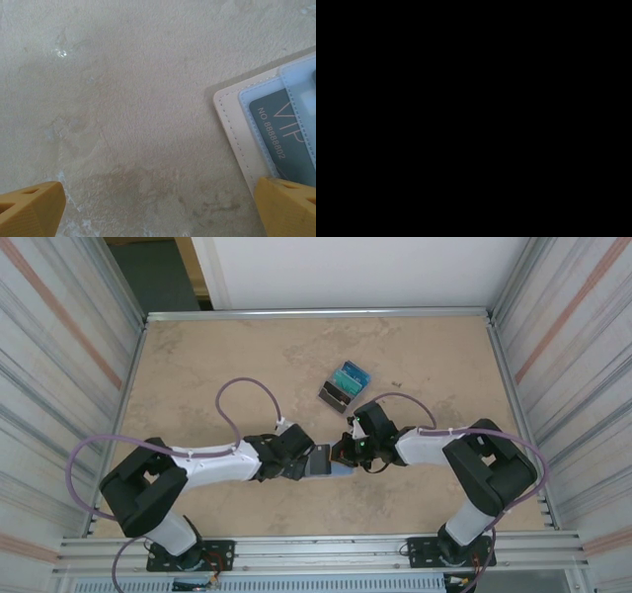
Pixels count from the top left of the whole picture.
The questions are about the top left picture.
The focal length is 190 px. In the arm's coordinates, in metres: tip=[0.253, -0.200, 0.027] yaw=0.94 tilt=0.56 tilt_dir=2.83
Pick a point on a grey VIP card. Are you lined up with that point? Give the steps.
Grey VIP card: pixel (282, 135)
Going straight down, the gripper lands at: (162, 180)
Gap right in the image ≈ 0.060 m
Gap up in the image ≈ 0.025 m
Image right, in the arm's axes = (cos(yaw), sin(yaw)) = (cos(0.94), sin(0.94)) = (0.590, 0.808)
Image up, in the arm's axes = (-sin(yaw), cos(yaw)) = (-0.808, 0.590)
Move = gap right × image right + gap up × image up = 0.060 × (0.590, 0.808) + 0.025 × (-0.808, 0.590) = (0.015, 0.063) m
Goal = tip + move = (0.253, -0.200) + (0.015, 0.063) = (0.268, -0.137) m
Length of the move = √(0.015² + 0.063²) = 0.065 m
Lined up (within 0.02 m)? 0.065 ≥ 0.02, so no
